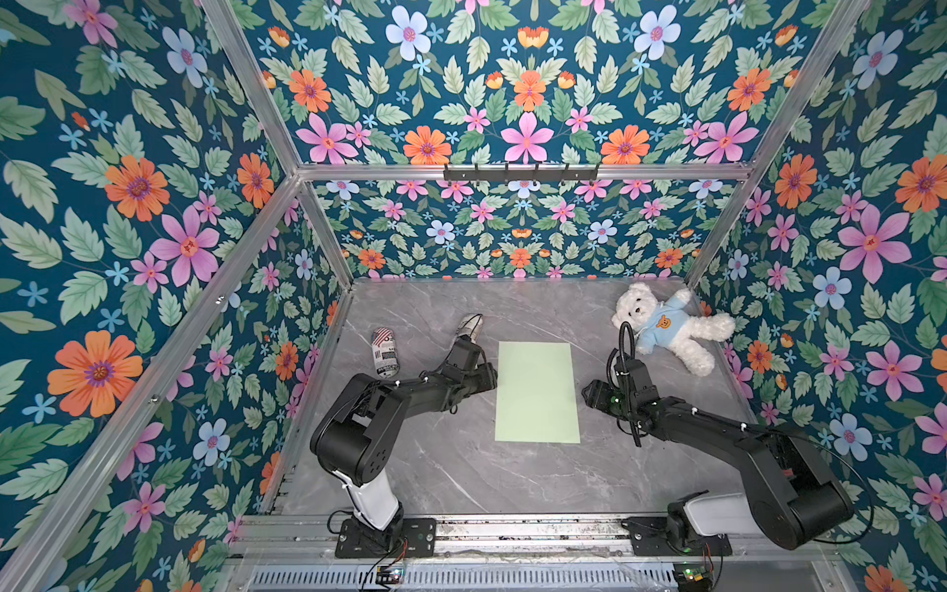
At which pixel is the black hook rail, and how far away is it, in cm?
(567, 175), 93.1 cm
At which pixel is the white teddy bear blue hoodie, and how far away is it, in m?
(654, 321), 1.029 m
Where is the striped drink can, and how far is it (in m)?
(386, 361), 0.990 m
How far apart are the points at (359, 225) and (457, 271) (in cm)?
33.7
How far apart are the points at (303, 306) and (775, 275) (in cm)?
125.4
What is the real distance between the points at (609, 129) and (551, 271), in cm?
48.2
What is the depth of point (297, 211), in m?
0.989
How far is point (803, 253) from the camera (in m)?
0.817
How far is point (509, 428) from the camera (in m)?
0.909
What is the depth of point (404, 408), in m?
0.510
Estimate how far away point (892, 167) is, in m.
0.628
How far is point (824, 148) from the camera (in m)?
0.763
